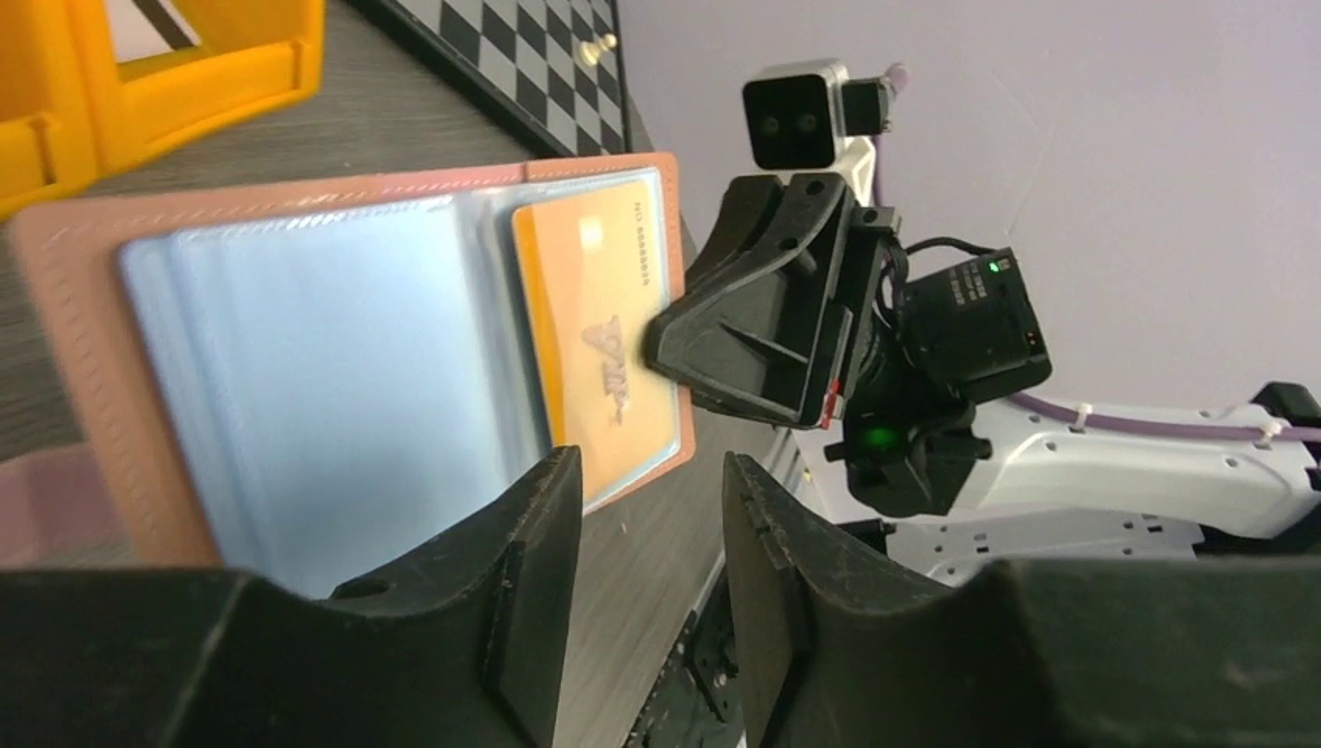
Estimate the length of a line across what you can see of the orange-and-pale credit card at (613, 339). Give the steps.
Actual span ≈ 8.6 cm
Endpoints: (587, 194), (639, 477)
Span in the image = √((639 − 587)² + (477 − 194)²) = 288 px
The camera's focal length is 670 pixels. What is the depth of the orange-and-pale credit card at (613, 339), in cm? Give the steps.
Depth = focal length × actual span / span in the image = 670 × 8.6 / 288 = 20.0 cm
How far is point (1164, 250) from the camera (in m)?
0.636
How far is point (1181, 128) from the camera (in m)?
0.602
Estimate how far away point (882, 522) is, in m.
0.522
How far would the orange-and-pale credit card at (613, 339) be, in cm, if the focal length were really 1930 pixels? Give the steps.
Depth = focal length × actual span / span in the image = 1930 × 8.6 / 288 = 57.6 cm
